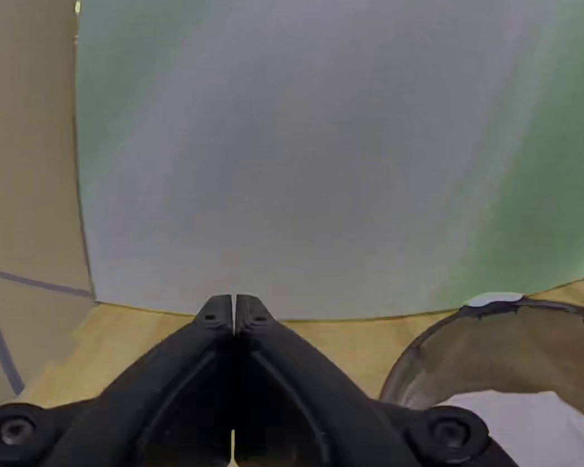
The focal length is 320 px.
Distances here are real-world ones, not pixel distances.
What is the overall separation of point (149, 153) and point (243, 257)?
22.7 centimetres

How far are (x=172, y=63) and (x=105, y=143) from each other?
17.4cm

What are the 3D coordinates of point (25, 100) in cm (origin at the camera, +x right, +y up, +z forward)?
(-49.0, 22.4, 40.2)

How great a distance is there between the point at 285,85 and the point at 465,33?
1.074 ft

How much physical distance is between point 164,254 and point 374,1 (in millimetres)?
537

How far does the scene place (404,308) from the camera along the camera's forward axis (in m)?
0.570

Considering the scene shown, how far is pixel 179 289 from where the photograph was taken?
53.3 centimetres

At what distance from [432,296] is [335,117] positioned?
37.4 cm

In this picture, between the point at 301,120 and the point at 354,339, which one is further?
the point at 354,339

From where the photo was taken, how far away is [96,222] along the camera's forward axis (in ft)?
1.589

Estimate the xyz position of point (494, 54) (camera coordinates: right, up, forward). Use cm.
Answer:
(37.0, 27.8, 42.4)

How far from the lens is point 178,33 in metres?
0.387

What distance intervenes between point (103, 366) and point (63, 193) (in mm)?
313

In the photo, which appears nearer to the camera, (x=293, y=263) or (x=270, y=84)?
(x=270, y=84)

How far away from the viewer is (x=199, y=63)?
0.407 m

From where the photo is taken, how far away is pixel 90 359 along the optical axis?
407 millimetres

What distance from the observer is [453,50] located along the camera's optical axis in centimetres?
42.1

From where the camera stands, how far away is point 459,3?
1.289ft

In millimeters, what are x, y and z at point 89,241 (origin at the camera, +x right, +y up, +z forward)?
(-361, -30, 496)

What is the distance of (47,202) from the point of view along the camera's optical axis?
472 mm
